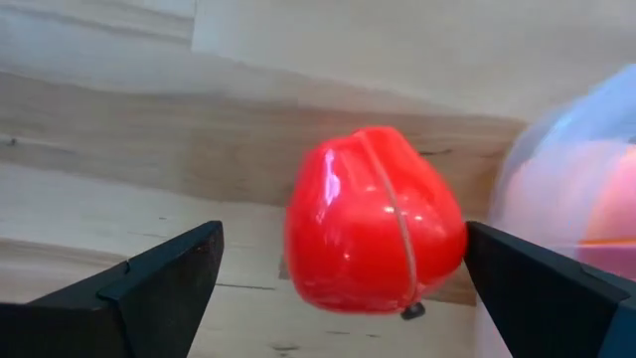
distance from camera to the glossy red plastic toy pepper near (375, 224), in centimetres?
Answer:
8.7 cm
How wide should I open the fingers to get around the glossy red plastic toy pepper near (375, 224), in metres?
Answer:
0.054 m
